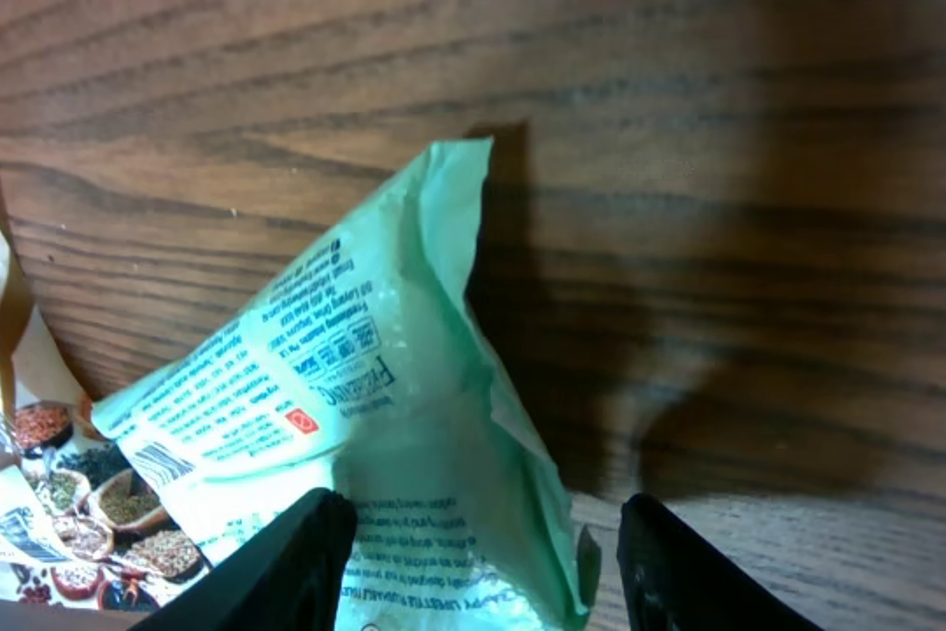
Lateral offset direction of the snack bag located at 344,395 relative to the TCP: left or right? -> left
